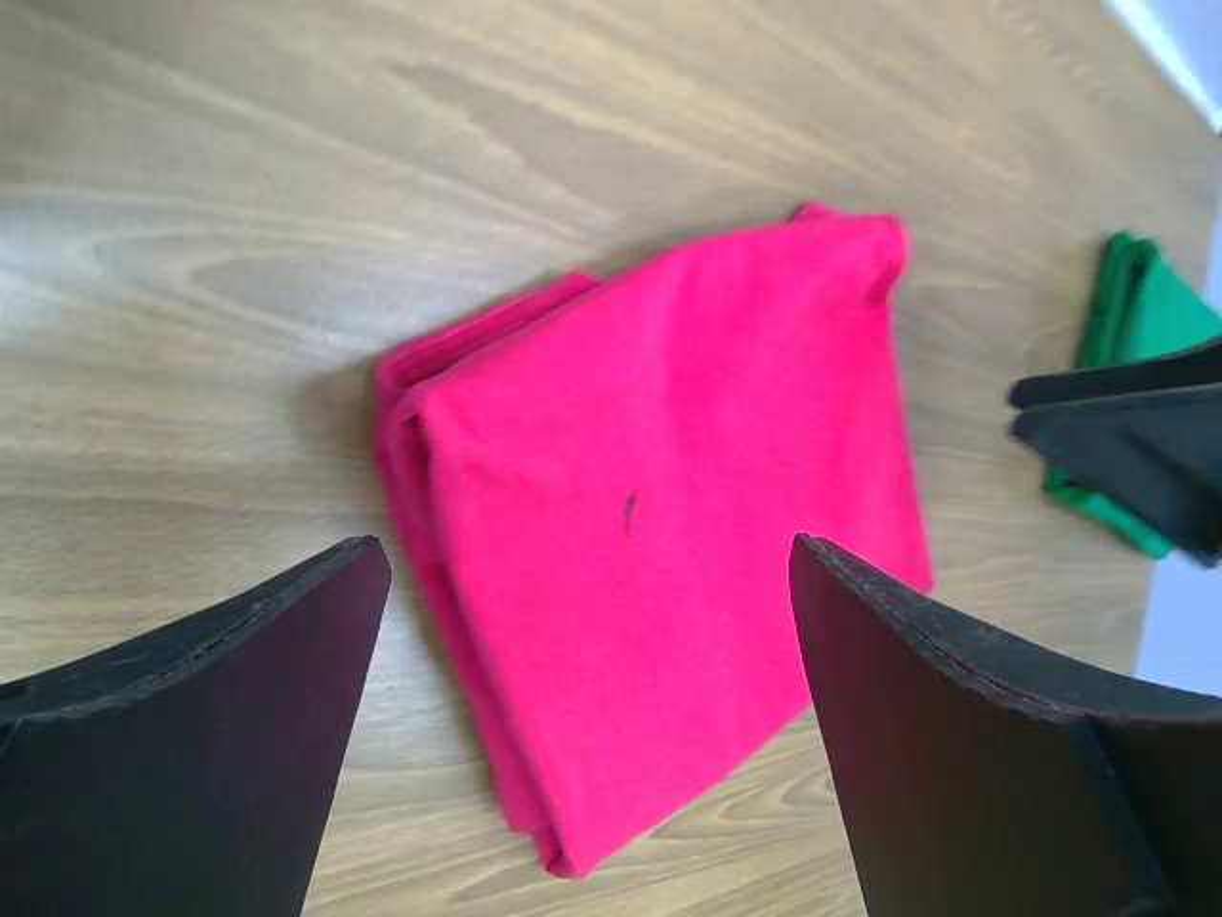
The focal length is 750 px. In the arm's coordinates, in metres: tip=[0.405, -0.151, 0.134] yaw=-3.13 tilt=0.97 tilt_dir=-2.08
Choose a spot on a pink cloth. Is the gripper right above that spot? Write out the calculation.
Pink cloth: pixel (608, 453)
Spot straight below the gripper: (409, 500)
Offset right in the picture ≈ 0.070 m
Offset up in the picture ≈ 0.011 m
Picture right, in the arm's axes = (cos(yaw), sin(yaw)) = (cos(-3.13), sin(-3.13)) = (-1.000, -0.012)
Picture up, in the arm's axes = (-sin(yaw), cos(yaw)) = (0.012, -1.000)
Move = offset right × picture right + offset up × picture up = 0.070 × (-1.000, -0.012) + 0.011 × (0.012, -1.000) = (-0.070, -0.012) m
Target = tip + move = (0.405, -0.151) + (-0.070, -0.012) = (0.335, -0.163) m
Distance to move = √((-0.070)² + (-0.012)²) = 0.071 m
Lined up (within 0.02 m)? 0.071 ≥ 0.02, so no
